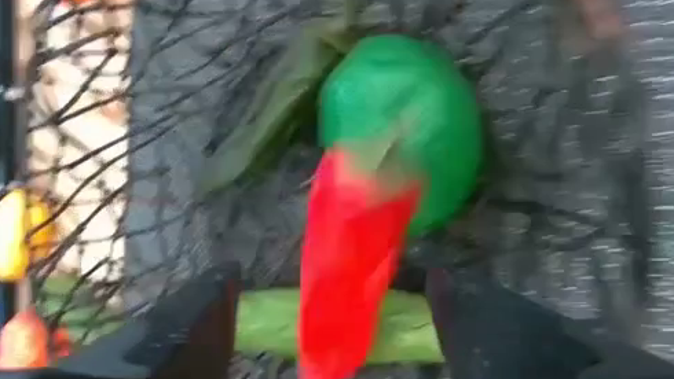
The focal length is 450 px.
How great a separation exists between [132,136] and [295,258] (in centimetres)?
19.8

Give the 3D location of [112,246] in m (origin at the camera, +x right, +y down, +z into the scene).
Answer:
(-0.212, 0.054, 0.403)

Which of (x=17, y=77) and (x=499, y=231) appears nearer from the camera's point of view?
(x=499, y=231)

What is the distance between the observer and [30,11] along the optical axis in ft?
1.52

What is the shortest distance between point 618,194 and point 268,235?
19.7cm

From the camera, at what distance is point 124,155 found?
15.23 inches

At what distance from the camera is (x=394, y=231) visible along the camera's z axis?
0.17 m

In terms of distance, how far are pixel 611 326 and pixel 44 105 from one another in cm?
52.7

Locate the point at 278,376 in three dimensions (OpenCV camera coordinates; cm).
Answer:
(-3.8, 12.3, 28.7)

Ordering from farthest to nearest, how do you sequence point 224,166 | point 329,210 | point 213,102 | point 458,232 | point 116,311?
point 116,311 → point 213,102 → point 224,166 → point 458,232 → point 329,210

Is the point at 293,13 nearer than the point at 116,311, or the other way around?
the point at 293,13

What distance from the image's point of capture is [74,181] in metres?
0.43

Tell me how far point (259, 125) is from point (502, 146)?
13.1 centimetres

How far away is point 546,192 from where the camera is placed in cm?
21.3

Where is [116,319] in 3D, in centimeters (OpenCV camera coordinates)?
(-21.0, 12.4, 40.4)

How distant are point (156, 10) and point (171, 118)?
9.2 cm

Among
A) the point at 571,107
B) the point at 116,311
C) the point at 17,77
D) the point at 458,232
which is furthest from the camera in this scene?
the point at 17,77

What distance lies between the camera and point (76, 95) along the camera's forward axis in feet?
1.39

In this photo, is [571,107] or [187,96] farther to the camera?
[187,96]

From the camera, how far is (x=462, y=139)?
0.18m

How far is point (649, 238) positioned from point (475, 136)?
3.41 inches

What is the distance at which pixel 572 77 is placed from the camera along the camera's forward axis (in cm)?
20.7

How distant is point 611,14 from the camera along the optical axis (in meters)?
0.20
